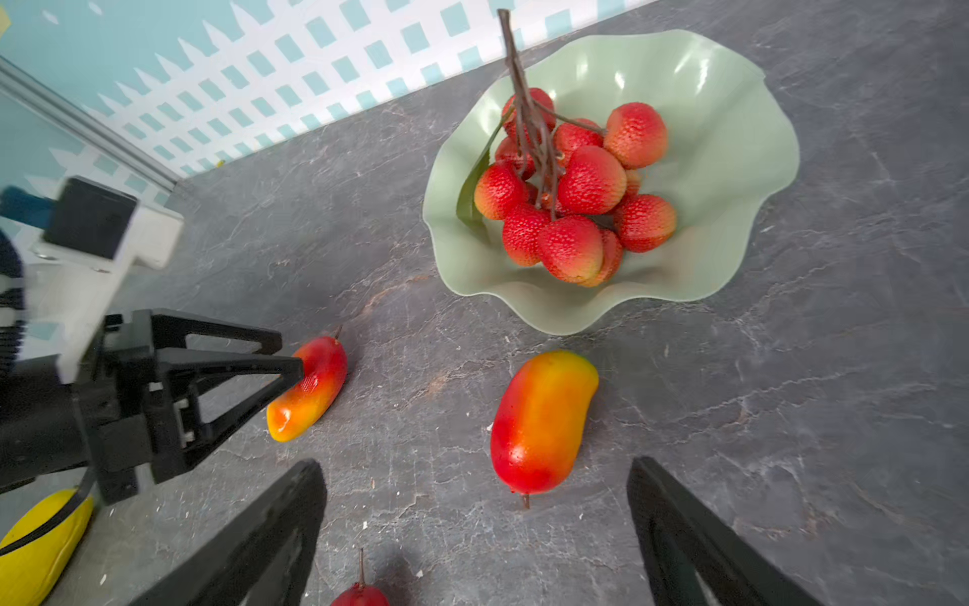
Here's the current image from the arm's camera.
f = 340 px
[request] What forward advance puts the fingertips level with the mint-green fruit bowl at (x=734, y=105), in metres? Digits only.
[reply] 0.164
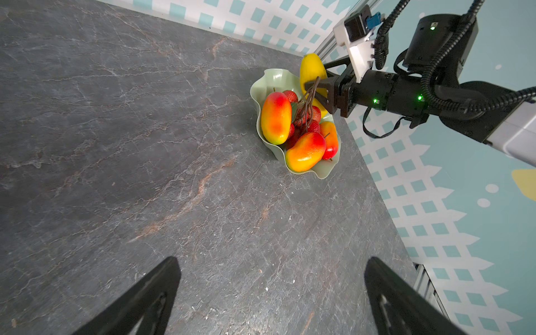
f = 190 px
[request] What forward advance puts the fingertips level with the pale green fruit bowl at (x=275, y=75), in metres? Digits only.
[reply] 0.357
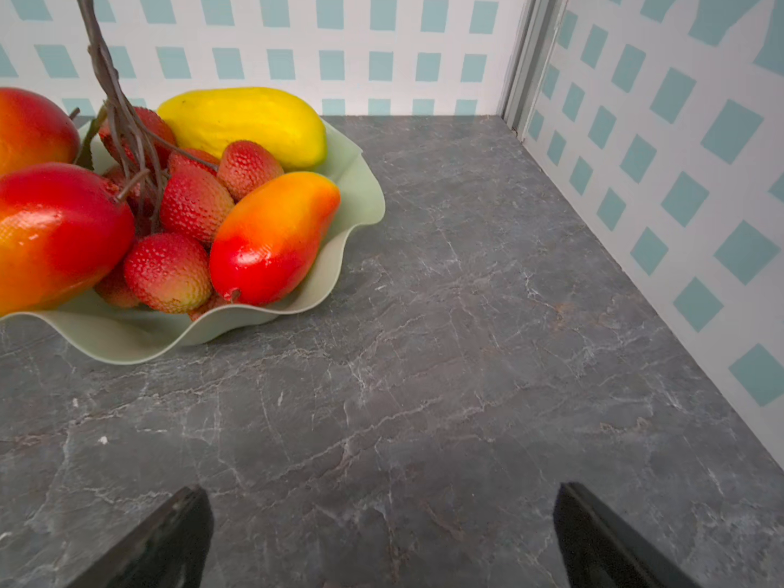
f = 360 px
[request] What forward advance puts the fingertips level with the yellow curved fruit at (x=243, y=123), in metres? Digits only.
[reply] 0.205
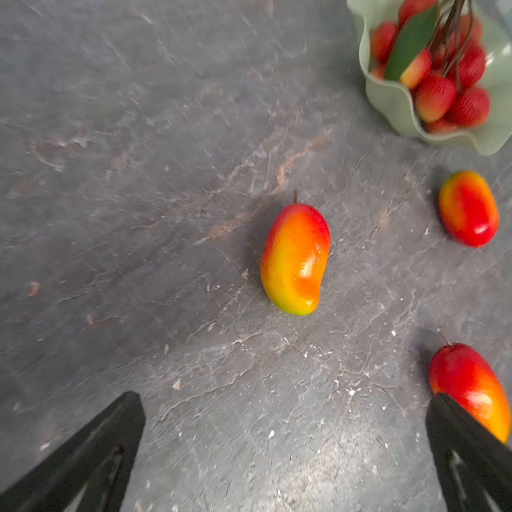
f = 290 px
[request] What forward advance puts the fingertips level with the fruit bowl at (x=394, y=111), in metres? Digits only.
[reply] 0.260
